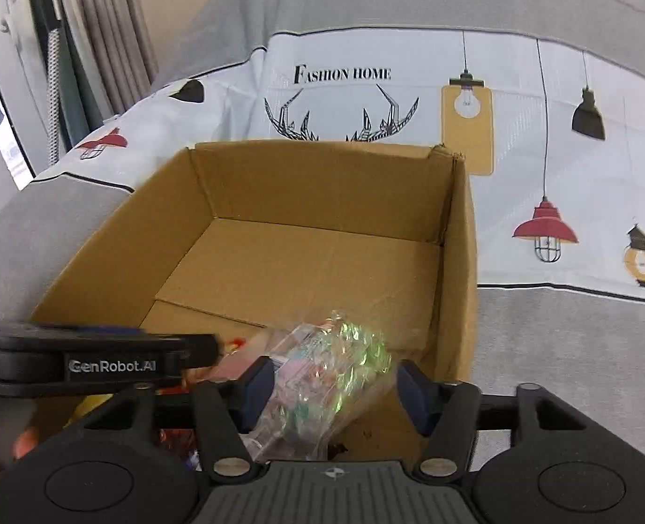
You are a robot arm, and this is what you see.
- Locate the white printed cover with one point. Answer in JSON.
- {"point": [550, 156]}
